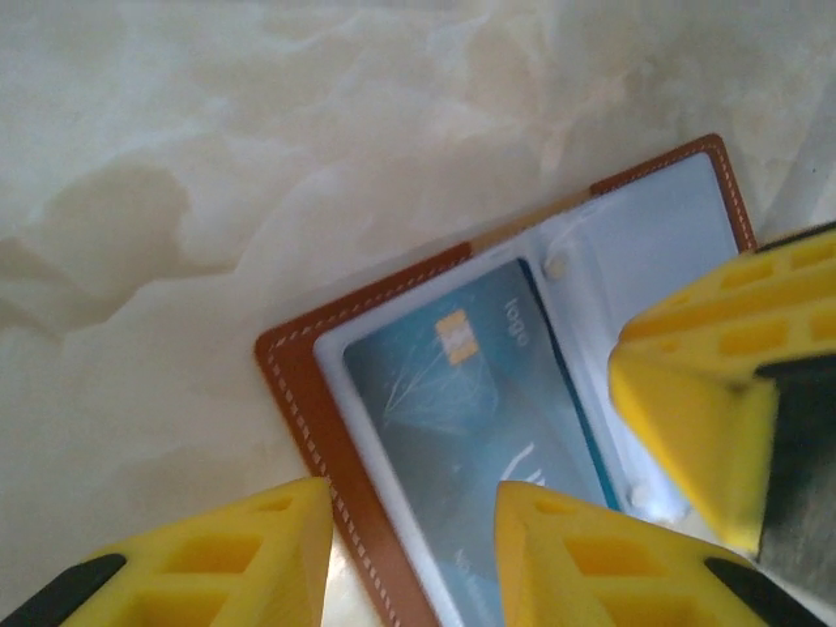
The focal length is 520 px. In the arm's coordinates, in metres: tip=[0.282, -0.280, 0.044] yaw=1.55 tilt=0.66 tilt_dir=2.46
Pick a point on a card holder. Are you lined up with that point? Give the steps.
Card holder: at (302, 418)
Spot straight below the gripper: (374, 480)
Offset right in the image ≈ -0.014 m
Offset up in the image ≈ 0.013 m
Image right, in the arm's axes = (cos(yaw), sin(yaw)) = (cos(1.55), sin(1.55)) = (0.021, 1.000)
Image up, in the arm's axes = (-sin(yaw), cos(yaw)) = (-1.000, 0.021)
Move = offset right × image right + offset up × image up = -0.014 × (0.021, 1.000) + 0.013 × (-1.000, 0.021) = (-0.013, -0.014) m
New position = tip + move = (0.282, -0.280) + (-0.013, -0.014) = (0.269, -0.294) m
Distance to move = √((-0.013)² + (-0.014)²) = 0.019 m
Lined up (within 0.02 m)? 0.019 < 0.02, so yes
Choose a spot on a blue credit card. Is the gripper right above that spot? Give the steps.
Blue credit card: at (483, 418)
Spot straight below the gripper: (374, 480)
Offset right in the image ≈ 0.027 m
Offset up in the image ≈ 0.012 m
Image right, in the arm's axes = (cos(yaw), sin(yaw)) = (cos(1.55), sin(1.55)) = (0.021, 1.000)
Image up, in the arm's axes = (-sin(yaw), cos(yaw)) = (-1.000, 0.021)
Move = offset right × image right + offset up × image up = 0.027 × (0.021, 1.000) + 0.012 × (-1.000, 0.021) = (-0.011, 0.027) m
New position = tip + move = (0.282, -0.280) + (-0.011, 0.027) = (0.271, -0.253) m
Distance to move = √((-0.011)² + 0.027²) = 0.029 m
Lined up (within 0.02 m)? 0.029 ≥ 0.02, so no
